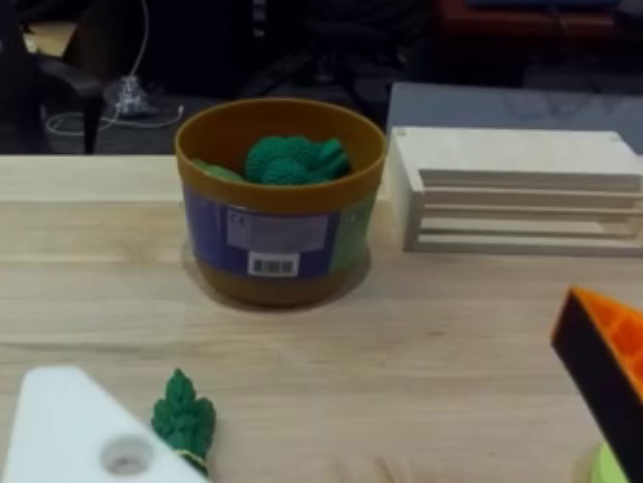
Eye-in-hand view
Q: How much is the distance from point (572, 35) to the vegetable @ (184, 418)? Answer in centimeters. Answer in a sentence.
A: The real-world distance between point (572, 35) and the vegetable @ (184, 418) is approximately 133.6 centimetres.
Q: Is point (580, 244) nearer the camera than the vegetable @ (184, 418) is? Return a boolean.
A: false
Q: How much more remote from the camera is point (118, 113) than point (576, 99)? Answer in centimeters. Answer in a sentence.
A: The depth of point (118, 113) minus the depth of point (576, 99) comes out to 137.5 centimetres.
Q: Quick one: point (111, 302) nearer the lens than point (394, 138)? Return a boolean.
A: true
Q: I'm trying to tell which is farther from the camera, point (385, 327) or point (572, 35). Answer in a sentence.
A: Comparing point (572, 35) and point (385, 327), the more distant object is point (572, 35).
